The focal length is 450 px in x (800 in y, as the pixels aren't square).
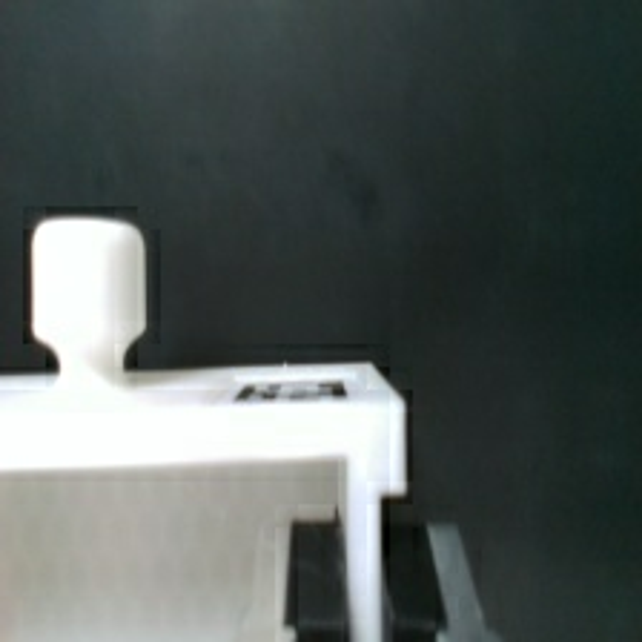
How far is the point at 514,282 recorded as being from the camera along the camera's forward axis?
11.2 centimetres

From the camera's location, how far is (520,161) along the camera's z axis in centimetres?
11.1

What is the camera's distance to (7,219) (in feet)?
0.385

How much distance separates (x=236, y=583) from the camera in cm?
11.8

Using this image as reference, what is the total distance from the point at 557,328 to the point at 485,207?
24 millimetres

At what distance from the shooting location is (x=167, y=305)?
0.117 meters

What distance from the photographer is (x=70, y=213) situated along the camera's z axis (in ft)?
0.383

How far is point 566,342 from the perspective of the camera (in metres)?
0.113

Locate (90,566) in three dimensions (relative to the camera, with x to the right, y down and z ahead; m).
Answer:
(-0.061, 0.037, 0.118)

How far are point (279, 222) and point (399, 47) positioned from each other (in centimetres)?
3.8

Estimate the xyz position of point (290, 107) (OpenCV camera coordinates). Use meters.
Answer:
(-0.009, -0.029, 0.113)

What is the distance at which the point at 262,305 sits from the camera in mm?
116

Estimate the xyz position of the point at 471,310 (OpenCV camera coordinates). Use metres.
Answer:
(0.036, -0.001, 0.113)

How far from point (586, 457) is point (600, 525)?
0.011 meters

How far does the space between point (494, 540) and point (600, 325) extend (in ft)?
0.130

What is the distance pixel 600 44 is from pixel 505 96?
2.3 cm

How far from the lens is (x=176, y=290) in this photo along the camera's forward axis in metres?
0.116
